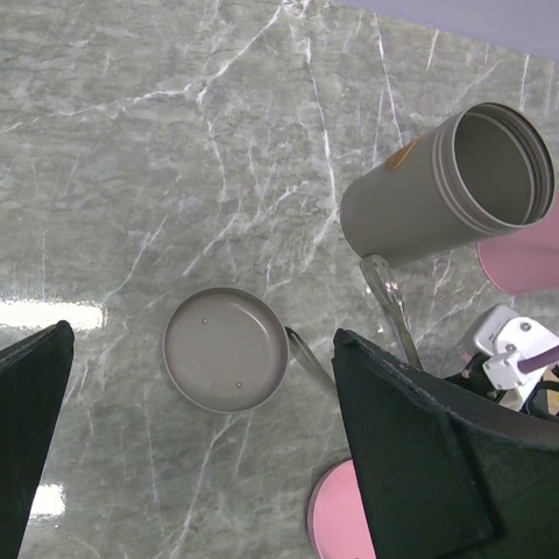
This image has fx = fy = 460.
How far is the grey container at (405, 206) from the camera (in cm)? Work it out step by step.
Physical size ≈ 9.6 cm
Edges: (419, 138), (471, 242)
Size in the image = sqrt((471 - 419)^2 + (242 - 138)^2) = 116 px
Distance from the camera = focal length * physical size / size in the image = 460 * 9.6 / 116 = 38.1 cm
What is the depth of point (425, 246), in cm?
41.4
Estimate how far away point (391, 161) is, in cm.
40.9
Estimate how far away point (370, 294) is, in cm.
47.9
